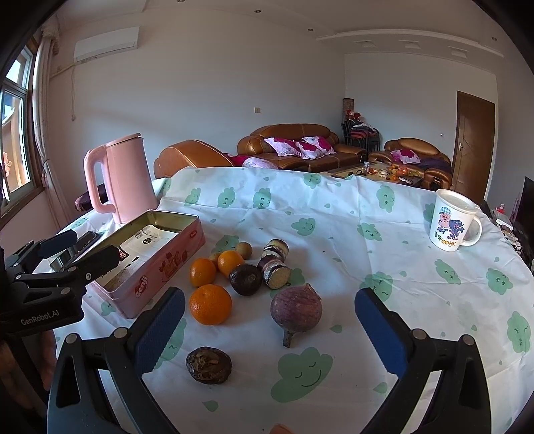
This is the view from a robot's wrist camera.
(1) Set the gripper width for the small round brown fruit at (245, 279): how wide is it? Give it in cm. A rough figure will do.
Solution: Best guess: 4 cm.
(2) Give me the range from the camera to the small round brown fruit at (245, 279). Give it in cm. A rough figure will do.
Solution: Around 24 cm.
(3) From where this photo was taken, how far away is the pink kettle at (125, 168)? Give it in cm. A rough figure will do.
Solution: Approximately 38 cm.
